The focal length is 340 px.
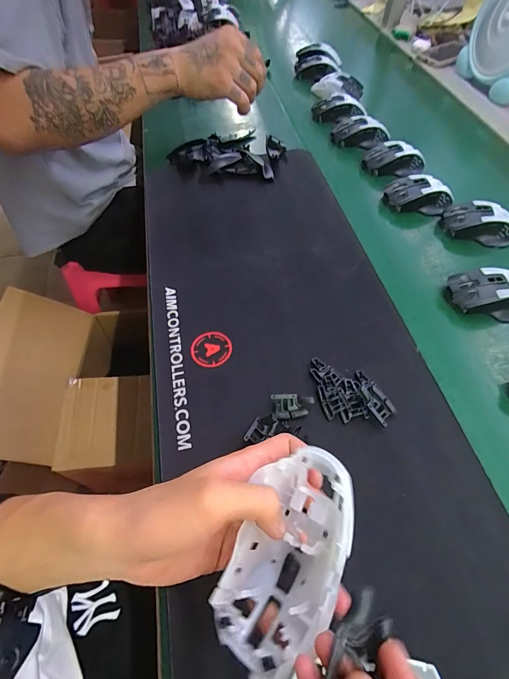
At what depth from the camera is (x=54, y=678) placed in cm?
31.6

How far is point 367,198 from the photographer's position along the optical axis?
0.587 m

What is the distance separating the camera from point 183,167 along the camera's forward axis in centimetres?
59.6

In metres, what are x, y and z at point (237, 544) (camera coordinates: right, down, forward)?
(-0.010, 0.123, 0.206)

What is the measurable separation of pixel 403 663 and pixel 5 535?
0.783ft

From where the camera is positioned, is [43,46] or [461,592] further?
[43,46]

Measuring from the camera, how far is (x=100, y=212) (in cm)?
70.2

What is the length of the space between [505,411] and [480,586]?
0.176 metres

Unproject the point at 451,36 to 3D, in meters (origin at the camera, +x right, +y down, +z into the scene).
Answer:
(0.603, -0.926, 1.046)

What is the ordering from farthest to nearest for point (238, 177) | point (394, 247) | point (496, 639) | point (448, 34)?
point (448, 34), point (238, 177), point (394, 247), point (496, 639)

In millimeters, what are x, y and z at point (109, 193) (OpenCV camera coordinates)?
(-300, -301, 707)

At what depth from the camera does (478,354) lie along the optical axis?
0.411 m

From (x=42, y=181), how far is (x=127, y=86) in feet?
0.880

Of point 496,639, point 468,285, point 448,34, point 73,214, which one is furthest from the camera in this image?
point 448,34

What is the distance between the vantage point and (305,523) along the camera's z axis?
21.8 cm

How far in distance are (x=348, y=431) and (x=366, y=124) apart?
2.011 feet

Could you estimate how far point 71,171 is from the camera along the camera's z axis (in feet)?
2.042

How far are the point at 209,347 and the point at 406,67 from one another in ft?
3.584

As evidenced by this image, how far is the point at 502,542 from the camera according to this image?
11.57 inches

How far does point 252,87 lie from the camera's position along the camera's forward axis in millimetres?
492

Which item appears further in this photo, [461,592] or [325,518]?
[461,592]

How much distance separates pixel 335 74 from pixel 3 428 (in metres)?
1.019

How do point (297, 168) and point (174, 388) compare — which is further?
point (297, 168)
